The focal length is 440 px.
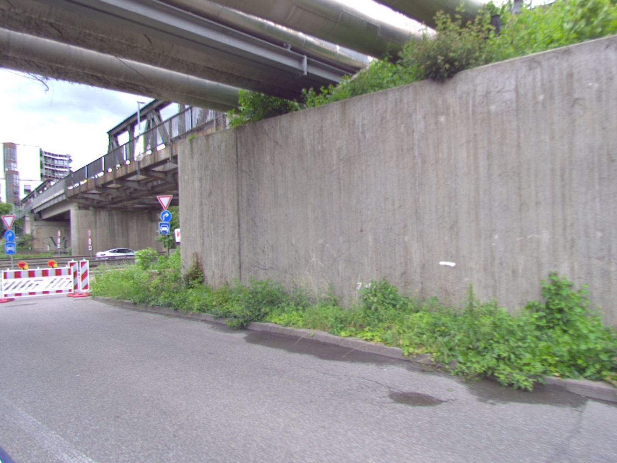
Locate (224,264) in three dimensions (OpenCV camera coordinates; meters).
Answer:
(-2.04, 0.78, 10.90)

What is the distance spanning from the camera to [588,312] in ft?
13.9

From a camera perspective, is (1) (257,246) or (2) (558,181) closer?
(2) (558,181)

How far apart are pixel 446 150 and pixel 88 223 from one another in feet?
144

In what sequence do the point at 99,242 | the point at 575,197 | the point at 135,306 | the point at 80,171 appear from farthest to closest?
the point at 99,242 → the point at 80,171 → the point at 135,306 → the point at 575,197

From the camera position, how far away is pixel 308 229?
341 inches

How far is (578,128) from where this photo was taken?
5.18m

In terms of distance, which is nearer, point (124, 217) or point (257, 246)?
point (257, 246)

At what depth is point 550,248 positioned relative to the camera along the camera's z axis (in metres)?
5.45

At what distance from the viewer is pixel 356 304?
7.77 metres

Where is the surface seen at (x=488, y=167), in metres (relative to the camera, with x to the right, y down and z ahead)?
(2.54, -0.88, 6.01)

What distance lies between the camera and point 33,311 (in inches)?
508

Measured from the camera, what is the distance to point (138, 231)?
154 feet

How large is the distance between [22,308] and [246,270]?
863cm

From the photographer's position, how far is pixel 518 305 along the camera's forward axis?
5.72 meters

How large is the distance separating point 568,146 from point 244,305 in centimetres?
612

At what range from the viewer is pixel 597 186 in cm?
509

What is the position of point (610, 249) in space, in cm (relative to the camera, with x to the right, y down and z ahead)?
(362, 21, 499)

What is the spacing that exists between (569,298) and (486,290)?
108cm

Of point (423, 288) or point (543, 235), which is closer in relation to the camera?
point (543, 235)

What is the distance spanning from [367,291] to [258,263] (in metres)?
3.13

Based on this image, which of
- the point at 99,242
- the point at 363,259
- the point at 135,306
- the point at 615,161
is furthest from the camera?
the point at 99,242

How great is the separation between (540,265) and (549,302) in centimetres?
48
